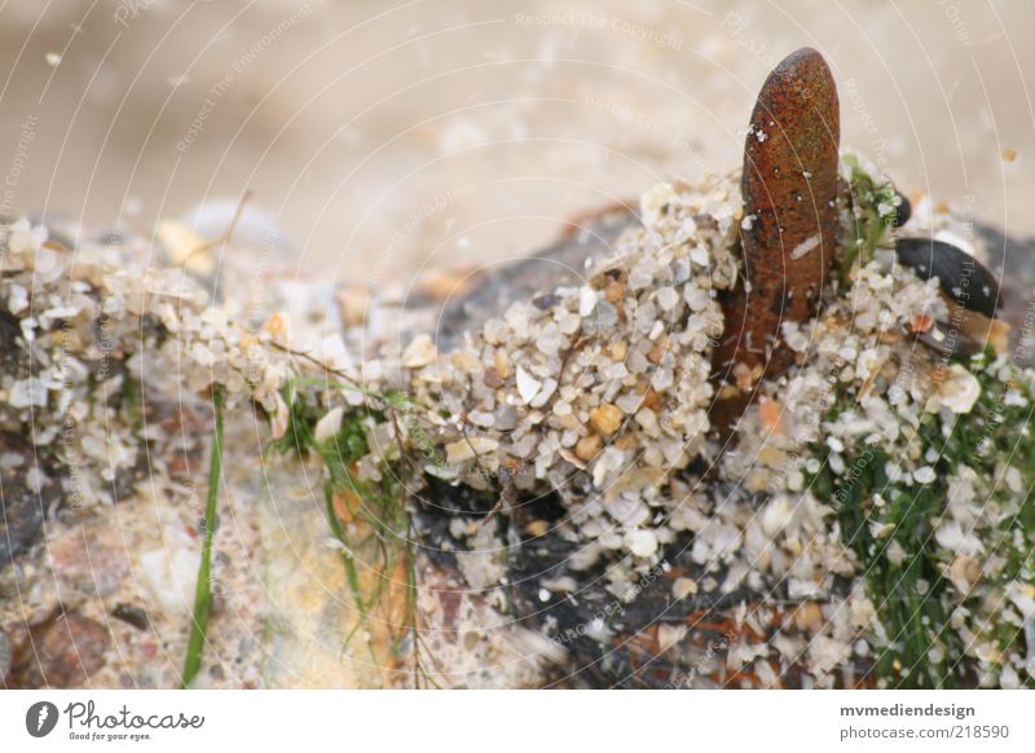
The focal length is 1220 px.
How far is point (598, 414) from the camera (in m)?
0.27
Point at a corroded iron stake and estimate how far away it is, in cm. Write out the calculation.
Position in the image: (782, 224)
Edges: (727, 426), (815, 51)
Span in pixels = √((815 − 727)² + (426 − 51)²) = 385 px
Physical span ≈ 8.2 cm
Distance = focal length × physical span ÷ span in pixels = 1220 × 8.2 ÷ 385 = 26.0 cm
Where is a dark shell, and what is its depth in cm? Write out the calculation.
Position in the image: (952, 273)
Edges: (899, 238), (998, 303)
Span in pixels = √((998 − 899)² + (303 − 238)²) = 118 px
Physical span ≈ 2.6 cm
Distance = focal length × physical span ÷ span in pixels = 1220 × 2.6 ÷ 118 = 26.9 cm
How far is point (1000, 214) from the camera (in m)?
0.31
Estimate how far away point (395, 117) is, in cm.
34.2
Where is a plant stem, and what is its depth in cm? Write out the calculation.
Position in the image: (206, 553)
Edges: (185, 687), (221, 392)
Span in pixels = √((221 − 185)² + (687 − 392)²) = 297 px
Physical span ≈ 6.9 cm
Distance = focal length × physical span ÷ span in pixels = 1220 × 6.9 ÷ 297 = 28.3 cm
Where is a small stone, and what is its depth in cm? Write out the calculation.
Position in the image: (64, 652)
Edges: (16, 682), (104, 628)
Span in pixels = √((104 − 16)² + (682 − 628)²) = 103 px
Physical span ≈ 2.4 cm
Distance = focal length × physical span ÷ span in pixels = 1220 × 2.4 ÷ 103 = 28.4 cm
